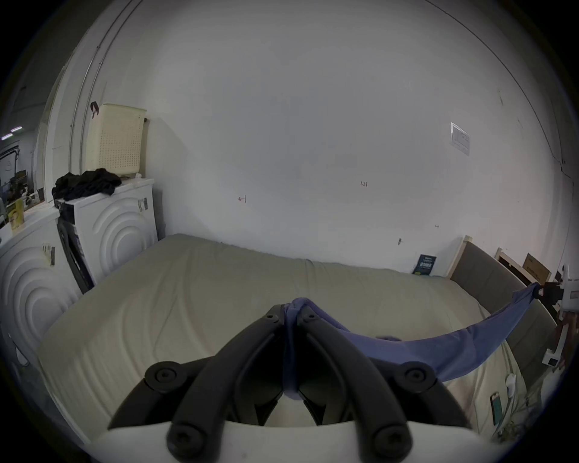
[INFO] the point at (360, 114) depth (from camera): 27.8 inches
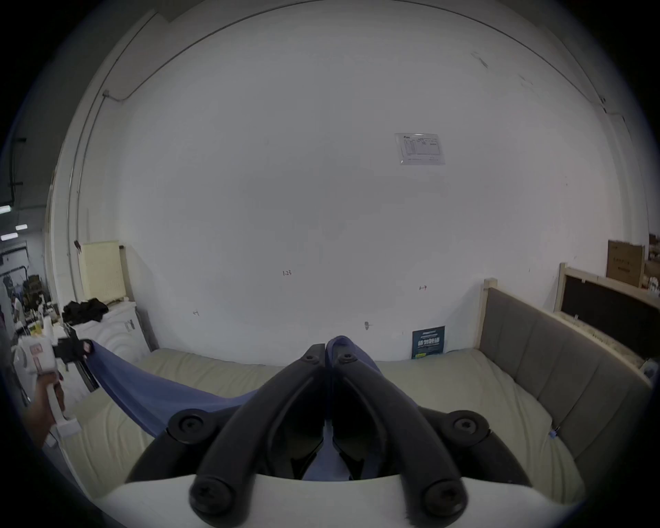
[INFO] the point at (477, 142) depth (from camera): 26.8 inches
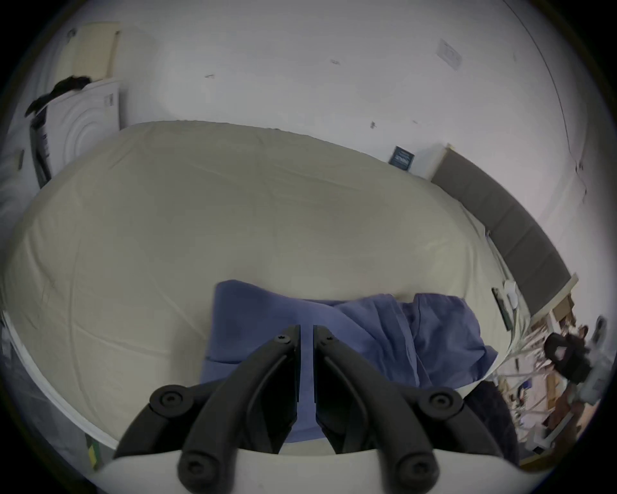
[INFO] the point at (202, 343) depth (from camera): 5.9 inches
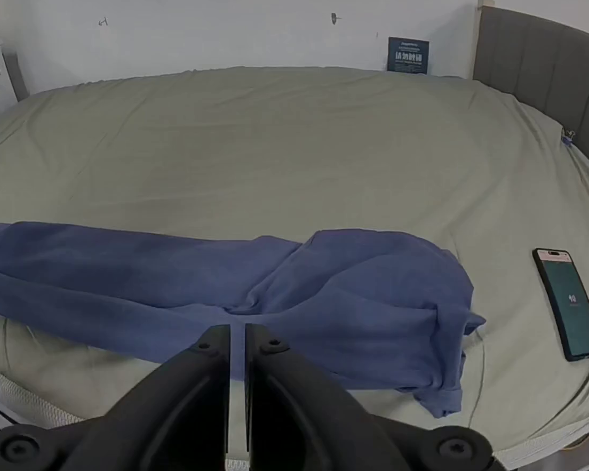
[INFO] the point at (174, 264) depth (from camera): 11.4 inches
